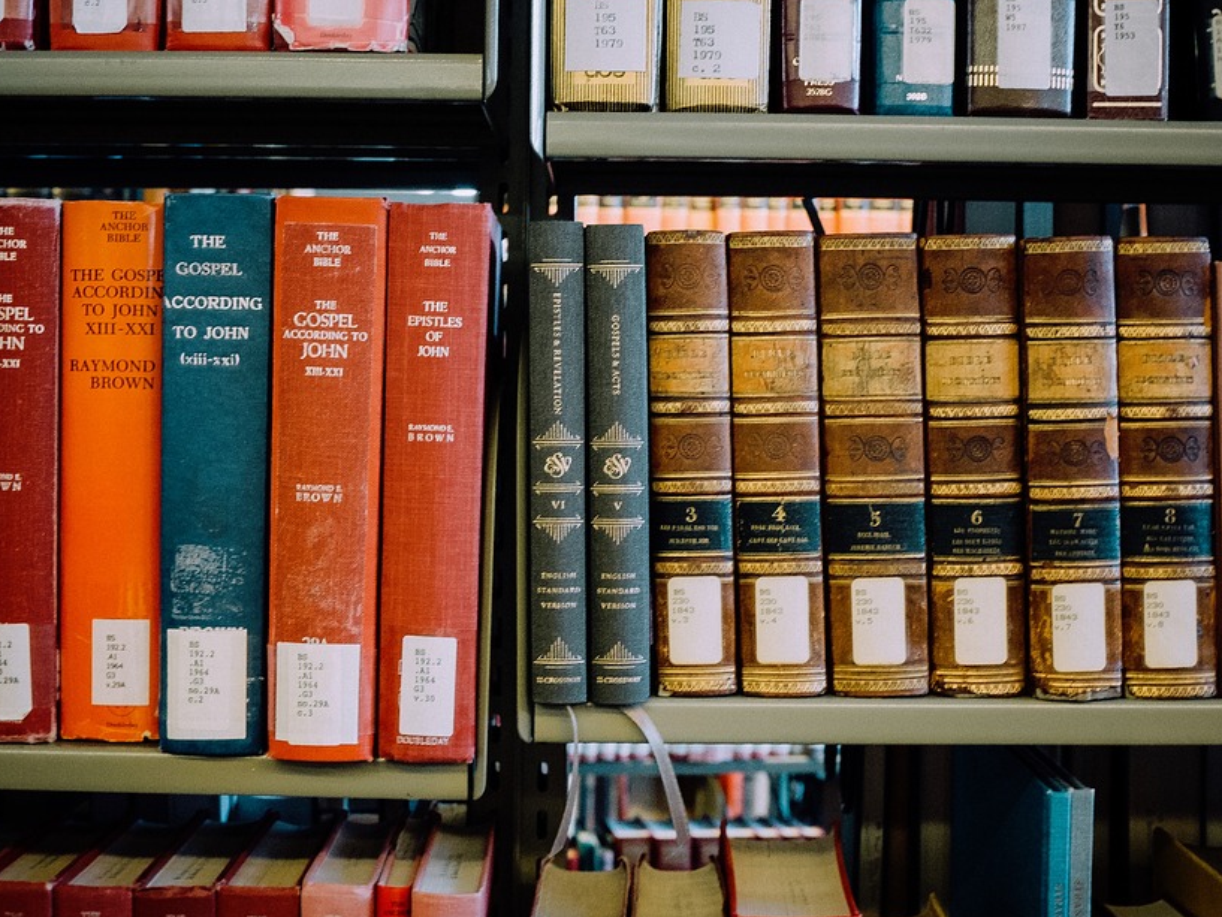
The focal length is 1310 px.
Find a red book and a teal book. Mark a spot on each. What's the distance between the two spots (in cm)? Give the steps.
Red book: pixel (434, 479), depth ~ 56.9 cm
Teal book: pixel (216, 471), depth ~ 56.7 cm
Gap in the image plane ~ 9.5 cm
Depth gap = 56.9 - 56.7 = 0.2 cm
Total distance = sqrt(gap in the image plane**2 + depth gap**2) = sqrt(9.5**2 + 0.2**2) = 9.5 cm
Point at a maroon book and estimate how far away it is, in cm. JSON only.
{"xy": [3, 464], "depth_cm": 57.0}
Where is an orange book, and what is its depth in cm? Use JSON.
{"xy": [109, 467], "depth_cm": 57.6}
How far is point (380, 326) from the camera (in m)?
0.570
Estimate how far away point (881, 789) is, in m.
0.730
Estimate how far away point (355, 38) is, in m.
0.572
